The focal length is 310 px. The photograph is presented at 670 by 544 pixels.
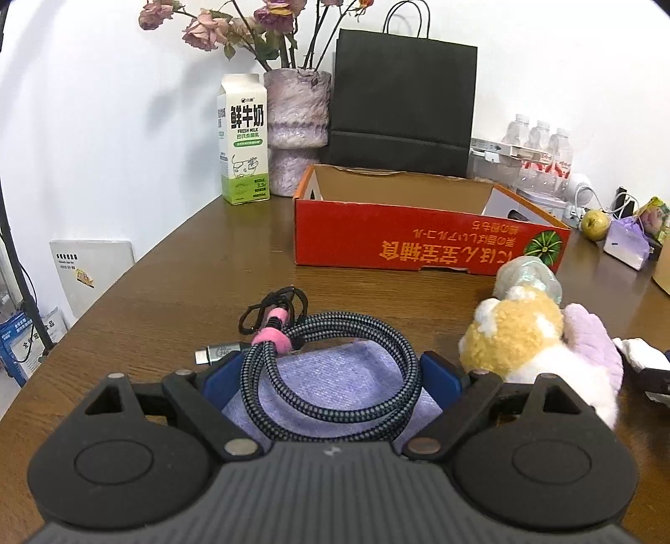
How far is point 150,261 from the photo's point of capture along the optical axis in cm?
32.5

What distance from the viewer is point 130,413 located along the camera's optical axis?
0.064 m

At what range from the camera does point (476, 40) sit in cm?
47.2

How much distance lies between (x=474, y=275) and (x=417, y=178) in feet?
0.763

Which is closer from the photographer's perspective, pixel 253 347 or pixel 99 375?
pixel 253 347

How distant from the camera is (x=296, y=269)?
1.051 ft

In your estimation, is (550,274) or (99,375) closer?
(99,375)

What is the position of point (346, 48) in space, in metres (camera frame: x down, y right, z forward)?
(-0.396, 0.021, 0.431)

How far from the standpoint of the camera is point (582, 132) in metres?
0.532

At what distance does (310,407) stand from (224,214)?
0.414 metres

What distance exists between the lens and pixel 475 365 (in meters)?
0.166

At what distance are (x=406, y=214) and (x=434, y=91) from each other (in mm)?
326

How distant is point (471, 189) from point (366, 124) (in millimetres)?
215

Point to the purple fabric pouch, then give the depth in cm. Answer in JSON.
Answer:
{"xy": [335, 376], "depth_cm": 17.8}

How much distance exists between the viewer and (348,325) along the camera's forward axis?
0.556 ft

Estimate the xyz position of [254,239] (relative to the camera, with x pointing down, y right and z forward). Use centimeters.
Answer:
(-5.0, -10.0, 38.4)

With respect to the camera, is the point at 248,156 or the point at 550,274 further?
the point at 248,156

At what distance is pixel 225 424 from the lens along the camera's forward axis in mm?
67
